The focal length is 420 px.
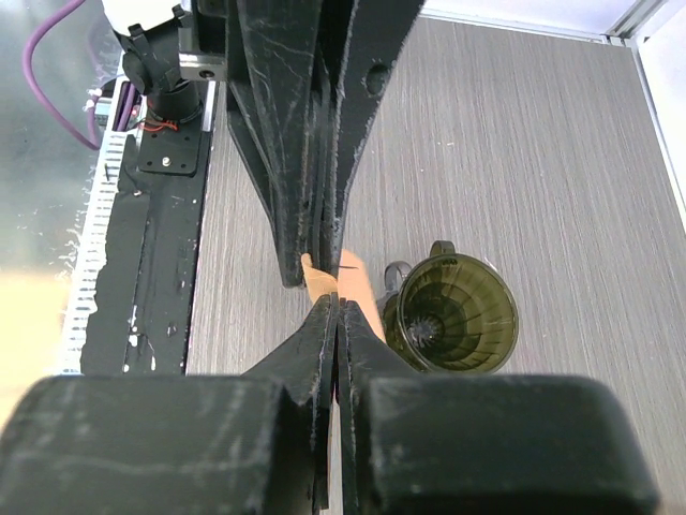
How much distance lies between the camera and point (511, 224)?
0.58 meters

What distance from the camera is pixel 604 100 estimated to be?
2.270 feet

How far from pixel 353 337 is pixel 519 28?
79.6 centimetres

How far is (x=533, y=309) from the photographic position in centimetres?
54.5

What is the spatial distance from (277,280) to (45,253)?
0.850ft

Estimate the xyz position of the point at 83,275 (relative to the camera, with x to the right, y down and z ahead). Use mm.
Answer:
(-292, 20, 464)

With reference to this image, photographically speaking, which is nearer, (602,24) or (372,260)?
(372,260)

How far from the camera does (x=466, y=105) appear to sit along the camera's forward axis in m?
0.64

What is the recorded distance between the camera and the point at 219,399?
0.03 m

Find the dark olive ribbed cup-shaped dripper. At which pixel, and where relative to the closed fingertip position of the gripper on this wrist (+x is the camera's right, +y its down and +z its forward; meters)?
(452, 315), offset (0.107, 0.039, 0.255)

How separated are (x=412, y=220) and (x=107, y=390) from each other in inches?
21.21

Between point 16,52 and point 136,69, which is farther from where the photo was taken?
point 16,52

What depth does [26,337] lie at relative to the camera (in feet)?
1.43

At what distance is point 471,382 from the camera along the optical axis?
34mm

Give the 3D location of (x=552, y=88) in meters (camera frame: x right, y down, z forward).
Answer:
(0.340, -0.275, 0.681)

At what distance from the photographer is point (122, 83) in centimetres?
55.3

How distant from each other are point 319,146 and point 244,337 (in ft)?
1.23

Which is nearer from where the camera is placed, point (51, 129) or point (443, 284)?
point (443, 284)
